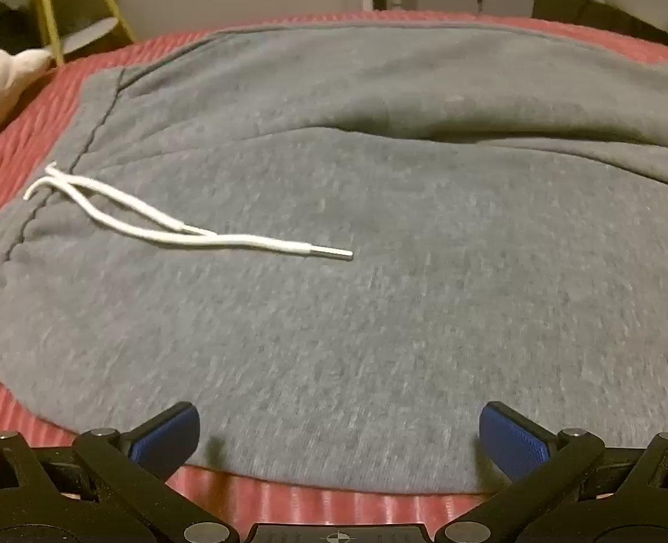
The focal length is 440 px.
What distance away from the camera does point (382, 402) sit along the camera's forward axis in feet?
0.591

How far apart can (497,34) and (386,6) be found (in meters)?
1.251

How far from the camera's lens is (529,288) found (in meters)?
0.209

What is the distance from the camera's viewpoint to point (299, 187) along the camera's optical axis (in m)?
0.258

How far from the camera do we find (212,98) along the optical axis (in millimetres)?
347

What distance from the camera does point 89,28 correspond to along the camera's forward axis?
1.505 meters

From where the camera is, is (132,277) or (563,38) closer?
(132,277)

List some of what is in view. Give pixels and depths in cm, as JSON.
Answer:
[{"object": "white drawstring", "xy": [170, 227], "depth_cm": 25.4}]

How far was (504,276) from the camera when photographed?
214 millimetres

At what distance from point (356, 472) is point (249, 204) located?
16.3cm

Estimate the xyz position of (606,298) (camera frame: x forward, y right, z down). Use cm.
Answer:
(20.3, 14.4, 1.2)

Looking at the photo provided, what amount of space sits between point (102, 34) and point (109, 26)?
6.9cm

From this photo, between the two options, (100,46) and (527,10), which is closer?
(527,10)

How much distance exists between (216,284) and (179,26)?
78.55 inches

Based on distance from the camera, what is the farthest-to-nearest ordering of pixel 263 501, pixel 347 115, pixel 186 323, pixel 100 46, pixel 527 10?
pixel 100 46, pixel 527 10, pixel 347 115, pixel 186 323, pixel 263 501

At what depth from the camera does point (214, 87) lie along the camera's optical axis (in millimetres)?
356

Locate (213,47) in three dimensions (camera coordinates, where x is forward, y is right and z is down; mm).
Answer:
(421, -129, -243)

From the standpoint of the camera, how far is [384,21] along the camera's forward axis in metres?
0.438
